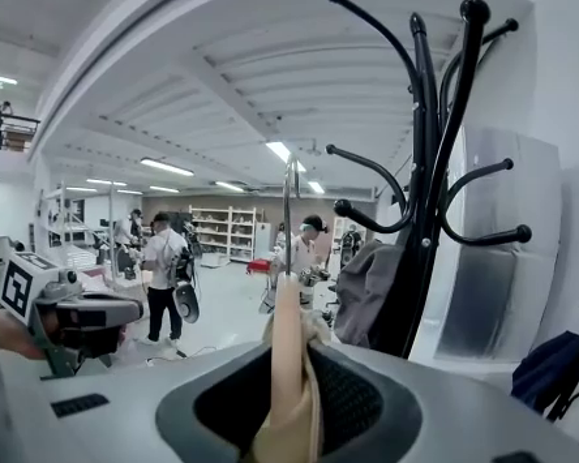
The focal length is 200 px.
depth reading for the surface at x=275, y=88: 1.69 metres.
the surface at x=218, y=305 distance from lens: 3.34 metres.
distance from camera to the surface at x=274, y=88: 1.69 metres.
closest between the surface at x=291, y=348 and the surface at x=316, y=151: The surface at x=291, y=348.
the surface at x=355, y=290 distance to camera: 0.32 metres.
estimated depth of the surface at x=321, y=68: 1.37 metres.
